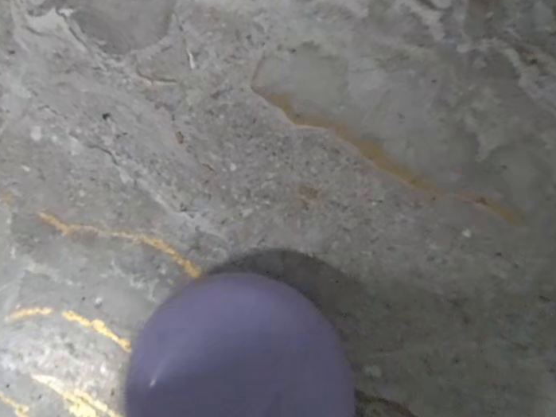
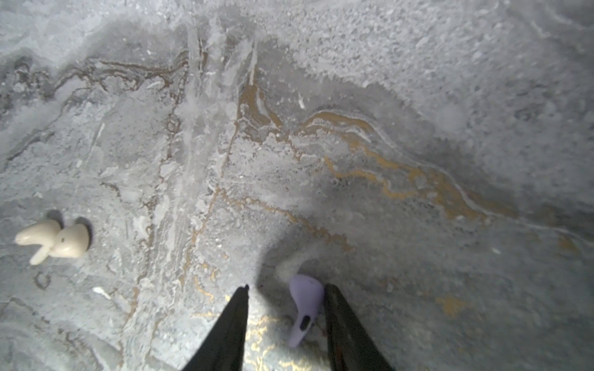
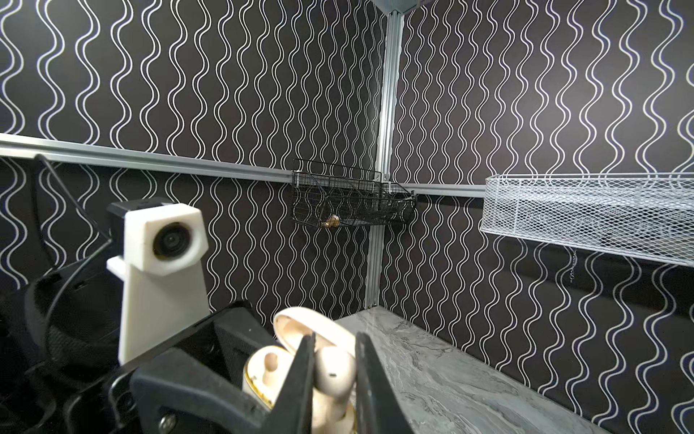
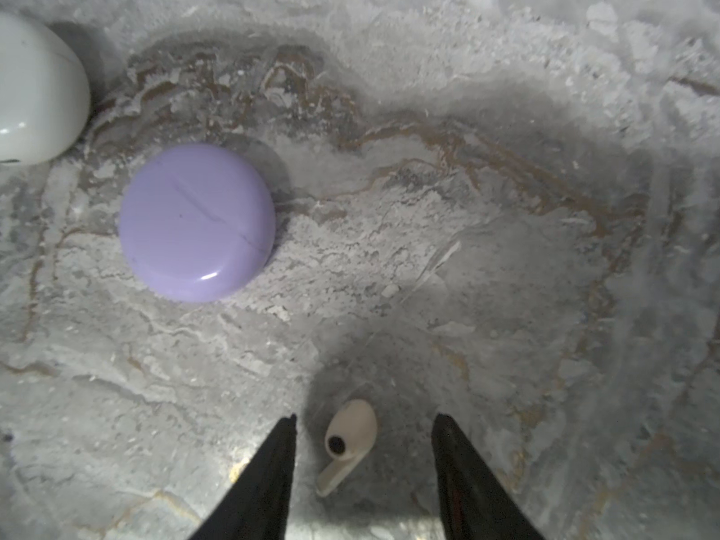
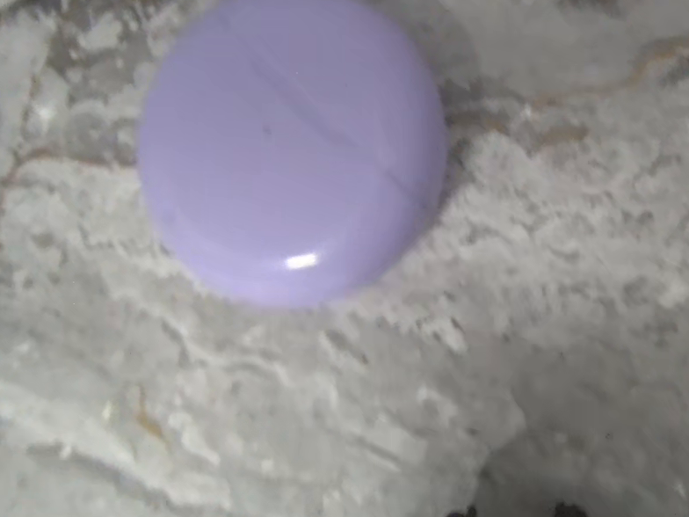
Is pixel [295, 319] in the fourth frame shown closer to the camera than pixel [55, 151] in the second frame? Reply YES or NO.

YES

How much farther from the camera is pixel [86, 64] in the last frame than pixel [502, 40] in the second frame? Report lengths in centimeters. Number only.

4.3

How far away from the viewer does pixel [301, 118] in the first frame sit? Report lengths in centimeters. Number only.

12.7

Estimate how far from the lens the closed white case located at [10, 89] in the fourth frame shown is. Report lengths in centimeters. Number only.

10.0

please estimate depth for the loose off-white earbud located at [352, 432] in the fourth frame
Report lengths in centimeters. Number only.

9.9

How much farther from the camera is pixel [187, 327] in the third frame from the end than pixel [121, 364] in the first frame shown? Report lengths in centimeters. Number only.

3.2

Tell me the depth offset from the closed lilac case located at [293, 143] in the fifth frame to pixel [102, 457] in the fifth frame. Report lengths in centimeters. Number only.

3.0

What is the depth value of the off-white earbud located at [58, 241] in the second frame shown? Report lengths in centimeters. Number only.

11.9

